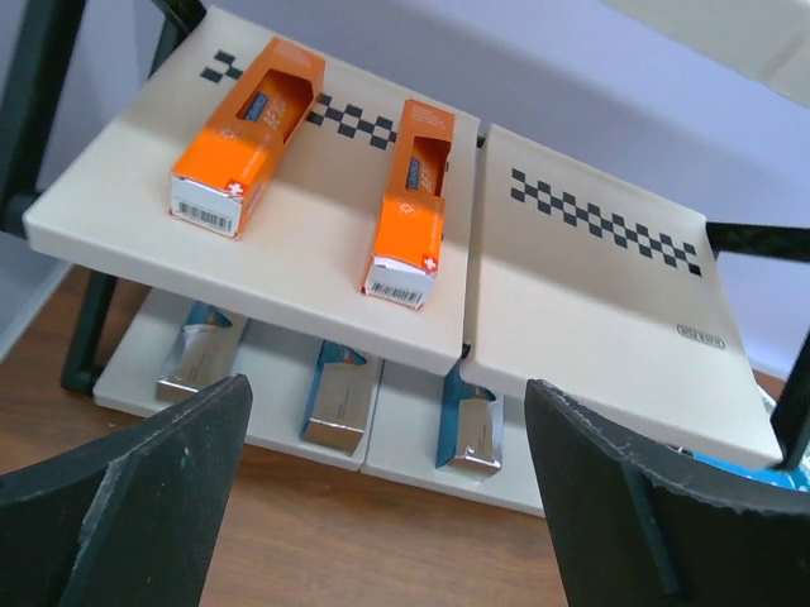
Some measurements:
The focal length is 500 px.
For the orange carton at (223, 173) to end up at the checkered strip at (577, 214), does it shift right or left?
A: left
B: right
B

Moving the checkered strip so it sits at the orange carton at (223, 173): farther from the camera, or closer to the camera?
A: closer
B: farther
A

